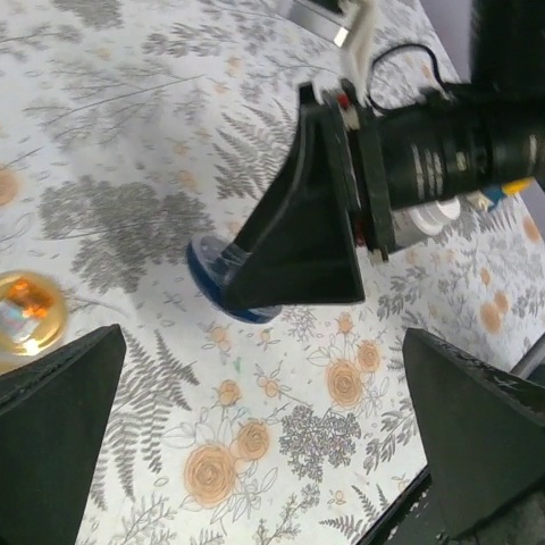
(1) how far do I still have to push forward to be even with the spot at [11, 325]
Solution: 1.4 inches
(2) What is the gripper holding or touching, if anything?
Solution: A round, clear and blue object
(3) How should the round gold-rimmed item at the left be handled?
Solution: Grip it gently by its rim and keep it level in case its contents are loose.
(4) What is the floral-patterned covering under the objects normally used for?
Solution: Covering and protecting a surface
(5) Is the spot at [206, 271] still farther away than 6 inches along the line the tool tip is pointing? Answer yes or no.
Solution: no
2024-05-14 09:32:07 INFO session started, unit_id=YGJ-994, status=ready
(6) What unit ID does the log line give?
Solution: The log line gives the unit ID as YGJ-994.
